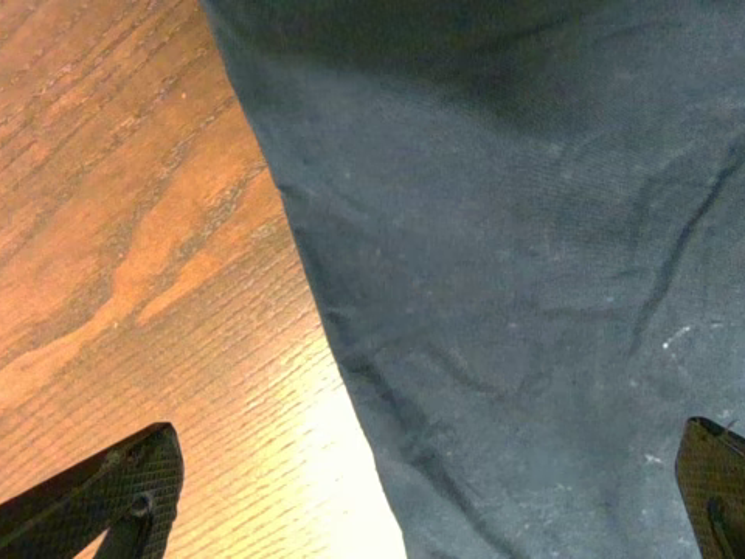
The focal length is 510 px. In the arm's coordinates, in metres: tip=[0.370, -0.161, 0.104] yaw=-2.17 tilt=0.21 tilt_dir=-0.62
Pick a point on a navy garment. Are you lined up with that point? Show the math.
Navy garment: at (604, 184)
Where the gripper would land: (425, 306)
Offset right in the picture ~ 0.060 m
Offset up in the picture ~ 0.049 m
Picture right, in the arm's axes = (cos(yaw), sin(yaw)) = (cos(-2.17), sin(-2.17)) = (-0.564, -0.826)
Picture up, in the arm's axes = (-sin(yaw), cos(yaw)) = (0.826, -0.564)
Move = offset right * picture right + offset up * picture up = 0.060 * (-0.564, -0.826) + 0.049 * (0.826, -0.564) = (0.007, -0.077) m
New position = tip + move = (0.370, -0.161) + (0.007, -0.077) = (0.377, -0.238) m
Length of the move = sqrt(0.007**2 + (-0.077)**2) = 0.077 m
Lined up (within 0.02 m)? 0.077 >= 0.02, so no
